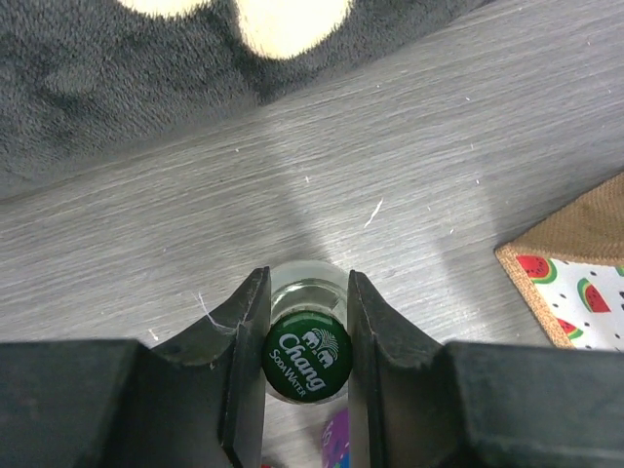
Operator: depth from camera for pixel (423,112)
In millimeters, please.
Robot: 287
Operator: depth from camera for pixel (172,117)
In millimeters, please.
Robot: 160
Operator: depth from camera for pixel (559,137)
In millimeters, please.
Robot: 292
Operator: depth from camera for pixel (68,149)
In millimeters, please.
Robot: 156
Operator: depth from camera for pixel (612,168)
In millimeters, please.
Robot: 294
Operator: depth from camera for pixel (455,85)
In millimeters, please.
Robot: 287
